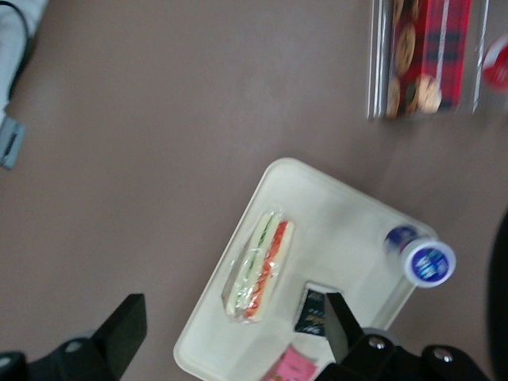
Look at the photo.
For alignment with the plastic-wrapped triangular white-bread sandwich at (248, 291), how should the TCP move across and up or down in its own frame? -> You'd move 0.003 m left and 0.100 m down.
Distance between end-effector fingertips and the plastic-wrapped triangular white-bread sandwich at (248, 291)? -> Estimated at 0.236 m.
